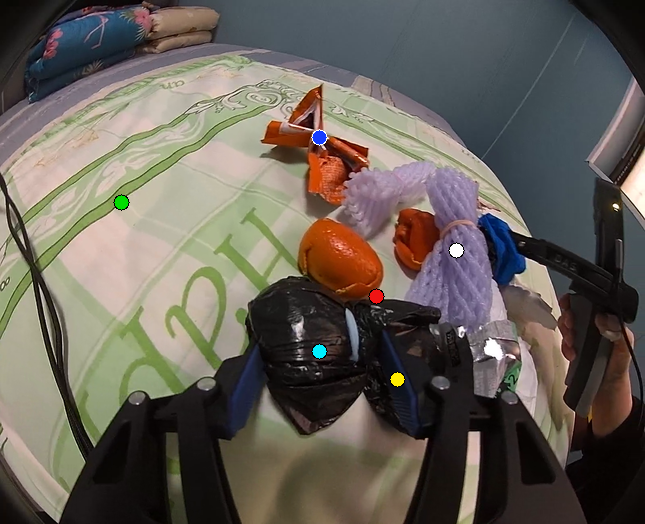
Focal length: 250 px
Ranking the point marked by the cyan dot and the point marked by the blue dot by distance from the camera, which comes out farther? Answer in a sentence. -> From the camera's viewpoint, the farther of the point marked by the cyan dot and the point marked by the blue dot is the point marked by the blue dot.
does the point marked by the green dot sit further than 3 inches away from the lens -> yes
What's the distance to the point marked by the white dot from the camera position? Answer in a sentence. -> Relative to the camera, the point marked by the white dot sits at a depth of 6.1 inches.
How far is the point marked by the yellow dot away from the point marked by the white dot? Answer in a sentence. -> The real-world distance between the point marked by the yellow dot and the point marked by the white dot is approximately 4.4 inches.
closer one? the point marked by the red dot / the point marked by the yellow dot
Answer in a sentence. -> Of the point marked by the yellow dot and the point marked by the red dot, the one nearer the lens is the point marked by the yellow dot.
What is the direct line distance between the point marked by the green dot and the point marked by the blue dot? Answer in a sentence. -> The real-world distance between the point marked by the green dot and the point marked by the blue dot is approximately 7.5 inches.
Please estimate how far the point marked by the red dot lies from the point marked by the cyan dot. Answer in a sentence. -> The direct distance between the point marked by the red dot and the point marked by the cyan dot works out to 3.3 inches.
